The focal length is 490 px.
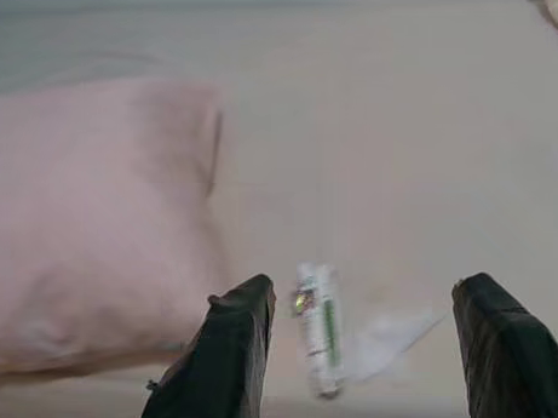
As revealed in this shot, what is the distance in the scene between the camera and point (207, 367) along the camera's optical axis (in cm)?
7.1

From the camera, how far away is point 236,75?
0.831 metres

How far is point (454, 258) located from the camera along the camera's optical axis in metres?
0.486

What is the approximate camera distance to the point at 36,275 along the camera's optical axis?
0.412 meters

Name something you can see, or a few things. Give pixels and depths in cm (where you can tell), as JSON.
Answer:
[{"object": "green label", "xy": [320, 324], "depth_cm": 44.2}, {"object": "crumpled clear wrapper", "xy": [384, 336]}]

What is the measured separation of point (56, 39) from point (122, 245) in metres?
0.790

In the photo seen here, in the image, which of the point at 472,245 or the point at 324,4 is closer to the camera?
the point at 472,245

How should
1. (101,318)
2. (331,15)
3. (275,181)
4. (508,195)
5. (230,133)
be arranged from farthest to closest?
(331,15), (230,133), (275,181), (508,195), (101,318)

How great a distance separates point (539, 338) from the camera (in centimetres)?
7.1

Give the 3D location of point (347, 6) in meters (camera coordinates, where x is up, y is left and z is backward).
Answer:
(0.395, -0.137, -0.978)

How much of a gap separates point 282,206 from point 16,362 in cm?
30.1

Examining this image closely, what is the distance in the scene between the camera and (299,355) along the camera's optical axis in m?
0.429

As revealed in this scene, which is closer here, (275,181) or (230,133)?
(275,181)

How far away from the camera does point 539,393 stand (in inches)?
2.49

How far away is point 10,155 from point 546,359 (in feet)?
1.689

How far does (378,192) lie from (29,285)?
364 millimetres

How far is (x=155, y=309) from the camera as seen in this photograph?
0.412 meters

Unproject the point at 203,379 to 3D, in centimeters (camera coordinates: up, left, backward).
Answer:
(-2.4, 1.0, -6.9)
